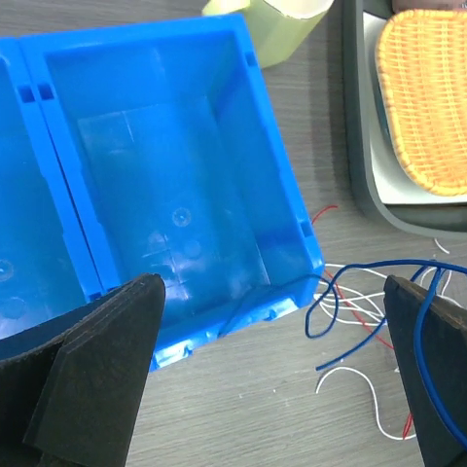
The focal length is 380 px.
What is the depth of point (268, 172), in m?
0.30
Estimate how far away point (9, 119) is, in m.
0.29
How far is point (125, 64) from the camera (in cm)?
28.0
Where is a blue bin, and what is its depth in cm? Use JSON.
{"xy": [157, 109], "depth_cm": 36.4}
